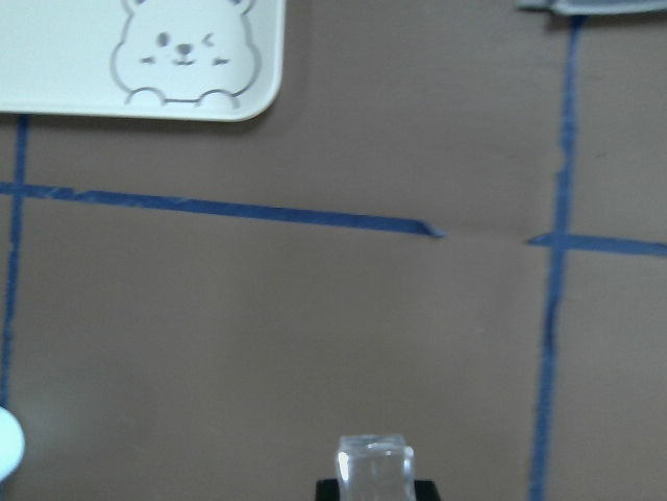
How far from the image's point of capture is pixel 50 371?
0.369 meters

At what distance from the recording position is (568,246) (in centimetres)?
31.3

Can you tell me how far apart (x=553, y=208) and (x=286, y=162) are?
0.183 metres

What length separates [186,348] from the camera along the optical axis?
1.157 feet

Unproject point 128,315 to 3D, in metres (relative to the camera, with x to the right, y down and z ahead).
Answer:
(-0.154, 0.050, 0.359)

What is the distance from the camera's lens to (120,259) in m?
0.360

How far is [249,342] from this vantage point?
1.134 feet

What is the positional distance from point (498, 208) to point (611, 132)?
0.085m

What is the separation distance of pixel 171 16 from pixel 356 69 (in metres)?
0.144

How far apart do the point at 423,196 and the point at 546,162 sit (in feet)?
0.269

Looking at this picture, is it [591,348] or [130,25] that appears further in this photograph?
[130,25]

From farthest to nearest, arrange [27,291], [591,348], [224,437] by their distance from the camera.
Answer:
[27,291], [224,437], [591,348]

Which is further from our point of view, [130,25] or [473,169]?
[130,25]

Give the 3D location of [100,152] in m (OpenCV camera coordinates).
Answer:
(-0.176, -0.072, 0.362)

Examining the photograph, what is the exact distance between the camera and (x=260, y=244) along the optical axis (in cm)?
34.4

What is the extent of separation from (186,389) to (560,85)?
333 millimetres

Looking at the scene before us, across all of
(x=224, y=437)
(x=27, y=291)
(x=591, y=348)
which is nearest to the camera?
(x=591, y=348)

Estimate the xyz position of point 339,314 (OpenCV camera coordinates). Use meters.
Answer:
(0.003, 0.046, 0.336)

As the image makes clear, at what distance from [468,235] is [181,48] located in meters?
0.245

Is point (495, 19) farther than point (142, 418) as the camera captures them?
No

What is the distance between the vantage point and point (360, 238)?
33.3 cm

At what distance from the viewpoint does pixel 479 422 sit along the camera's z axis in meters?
0.322

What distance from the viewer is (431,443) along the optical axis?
32.6 centimetres
